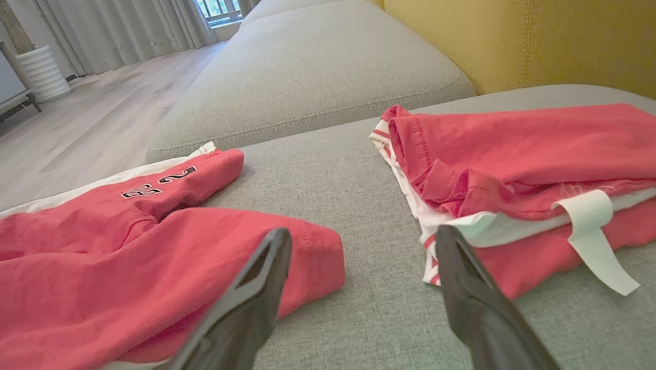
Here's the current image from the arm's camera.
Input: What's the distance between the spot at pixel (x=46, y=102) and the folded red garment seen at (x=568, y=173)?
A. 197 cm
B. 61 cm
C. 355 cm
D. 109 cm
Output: C
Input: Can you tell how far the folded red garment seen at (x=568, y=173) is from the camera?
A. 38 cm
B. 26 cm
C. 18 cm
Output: C
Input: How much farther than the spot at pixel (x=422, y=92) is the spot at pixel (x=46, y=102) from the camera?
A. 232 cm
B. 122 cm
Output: A
